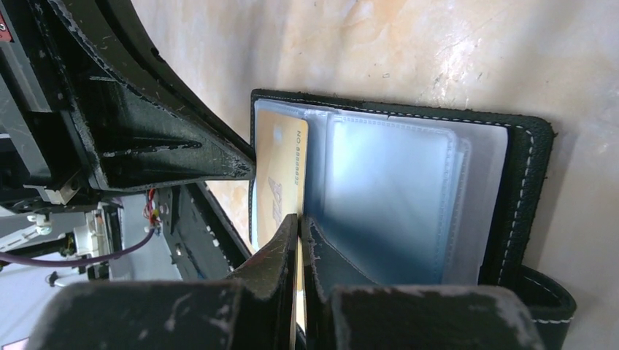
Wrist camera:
Operator: Please report the distance between the lens and the spot at pixel (522, 90). Give it in m. Return JSON.
Robot: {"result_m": 0.08}
Operator: Give the depth of the spot at pixel (538, 119) relative to the camera. Give it in m. Return JSON.
Robot: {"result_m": 0.08}
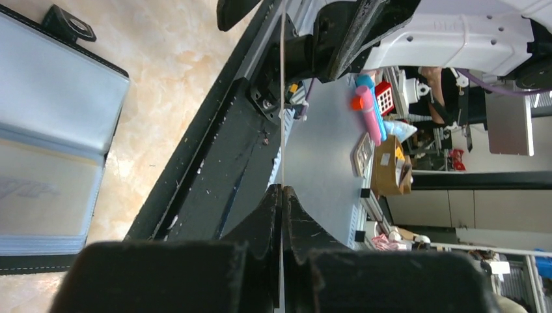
Operator: Please report the distance between the lens and the spot at pixel (394, 141). Give it in m. Return JSON.
Robot: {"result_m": 0.95}
Operator: Give the depth of the spot at pixel (514, 140) relative to the camera. Give it in m. Return JSON.
Robot: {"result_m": 0.79}
